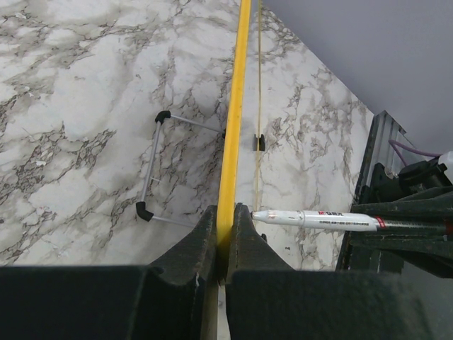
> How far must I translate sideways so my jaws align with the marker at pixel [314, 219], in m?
Maybe 0.047 m to the right.
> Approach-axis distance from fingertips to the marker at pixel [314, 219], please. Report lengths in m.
The marker at pixel [314, 219]: 0.008 m.
